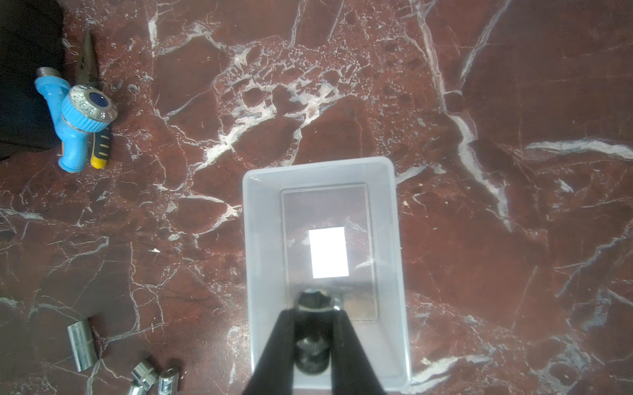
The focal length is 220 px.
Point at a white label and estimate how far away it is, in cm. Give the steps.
Position in the image: (328, 251)
Endpoints: (311, 255), (346, 251)
Span in the image = √((346 − 311)² + (255 − 251)²) = 35 px
True span ≈ 3.6 cm
Depth = focal length × true span ÷ span in the image = 220 × 3.6 ÷ 35 = 22.6 cm
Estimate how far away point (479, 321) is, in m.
0.205
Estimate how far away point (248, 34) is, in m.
0.253
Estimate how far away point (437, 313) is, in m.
0.210
